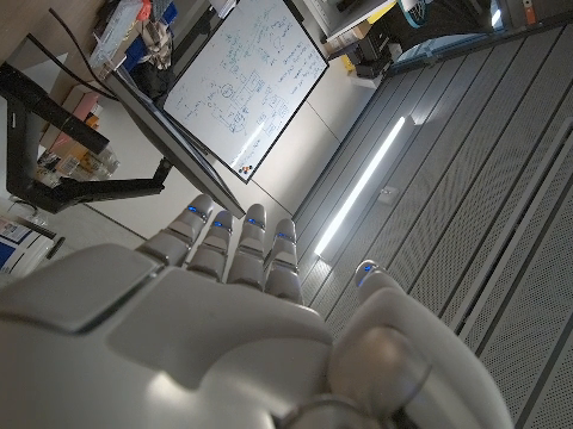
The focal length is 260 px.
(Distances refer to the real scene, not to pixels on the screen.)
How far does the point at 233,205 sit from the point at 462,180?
141.0 centimetres

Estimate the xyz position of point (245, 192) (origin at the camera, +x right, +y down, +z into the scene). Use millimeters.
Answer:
(-360, -180, 2374)

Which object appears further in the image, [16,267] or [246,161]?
[246,161]

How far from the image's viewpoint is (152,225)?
2135 millimetres

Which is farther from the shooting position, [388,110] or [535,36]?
[388,110]

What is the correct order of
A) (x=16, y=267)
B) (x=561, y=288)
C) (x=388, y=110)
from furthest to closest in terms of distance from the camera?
1. (x=388, y=110)
2. (x=561, y=288)
3. (x=16, y=267)

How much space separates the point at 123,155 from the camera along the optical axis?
1944 mm

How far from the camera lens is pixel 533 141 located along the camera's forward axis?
4.230 ft

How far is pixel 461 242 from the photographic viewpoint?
1.312 meters

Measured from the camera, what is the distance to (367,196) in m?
1.988

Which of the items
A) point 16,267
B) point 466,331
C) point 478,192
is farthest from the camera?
point 478,192

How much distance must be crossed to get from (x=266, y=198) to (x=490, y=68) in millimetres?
1866

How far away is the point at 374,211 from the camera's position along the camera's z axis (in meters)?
1.866

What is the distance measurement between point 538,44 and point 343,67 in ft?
4.395

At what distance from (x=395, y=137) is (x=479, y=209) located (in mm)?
859

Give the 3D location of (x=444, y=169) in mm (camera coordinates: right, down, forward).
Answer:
(977, -254, 1591)

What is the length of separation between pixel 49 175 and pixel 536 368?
6.876 ft

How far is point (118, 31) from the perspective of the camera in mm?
731

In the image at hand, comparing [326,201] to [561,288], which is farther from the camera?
[326,201]

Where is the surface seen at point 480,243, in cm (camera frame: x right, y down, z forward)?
(95.0, 13.3, 124.7)

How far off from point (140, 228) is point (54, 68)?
1591 mm

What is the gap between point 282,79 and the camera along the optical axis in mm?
2036

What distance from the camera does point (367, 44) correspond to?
206.8 centimetres
